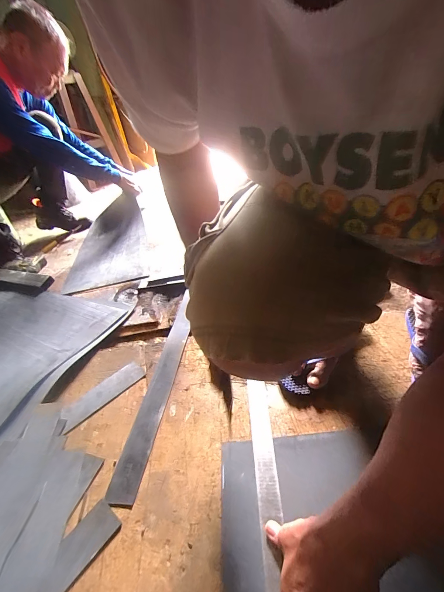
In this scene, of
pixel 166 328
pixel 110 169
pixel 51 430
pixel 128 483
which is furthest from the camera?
pixel 110 169

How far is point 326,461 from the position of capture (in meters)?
0.417

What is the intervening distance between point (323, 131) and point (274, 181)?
5.8cm

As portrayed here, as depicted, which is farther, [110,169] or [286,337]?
[110,169]

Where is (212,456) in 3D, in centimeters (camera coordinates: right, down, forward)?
(-1.6, 25.8, 44.8)

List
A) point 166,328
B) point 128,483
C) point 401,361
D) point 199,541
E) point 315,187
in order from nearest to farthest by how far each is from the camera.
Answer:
1. point 315,187
2. point 199,541
3. point 128,483
4. point 401,361
5. point 166,328

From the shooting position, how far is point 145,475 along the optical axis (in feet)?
1.423

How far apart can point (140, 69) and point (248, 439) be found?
49.2 cm

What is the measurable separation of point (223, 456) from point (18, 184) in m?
1.376

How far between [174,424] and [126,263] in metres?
0.660

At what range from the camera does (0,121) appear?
109.8 centimetres

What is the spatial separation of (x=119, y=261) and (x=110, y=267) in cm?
4.7

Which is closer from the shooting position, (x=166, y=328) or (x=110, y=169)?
(x=166, y=328)

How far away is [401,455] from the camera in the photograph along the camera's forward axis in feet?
0.691

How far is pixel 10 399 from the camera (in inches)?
21.77

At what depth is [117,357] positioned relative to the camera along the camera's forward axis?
639 millimetres

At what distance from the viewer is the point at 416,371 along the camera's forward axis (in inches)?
19.54

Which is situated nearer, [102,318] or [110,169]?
[102,318]

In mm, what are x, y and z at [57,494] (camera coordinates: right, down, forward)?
(-249, 299, 419)

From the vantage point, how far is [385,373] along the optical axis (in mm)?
541

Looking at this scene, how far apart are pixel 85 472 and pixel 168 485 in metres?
0.139

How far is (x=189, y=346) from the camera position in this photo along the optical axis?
644 mm

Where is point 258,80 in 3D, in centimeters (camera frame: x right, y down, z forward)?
(2.3, -13.4, 17.5)
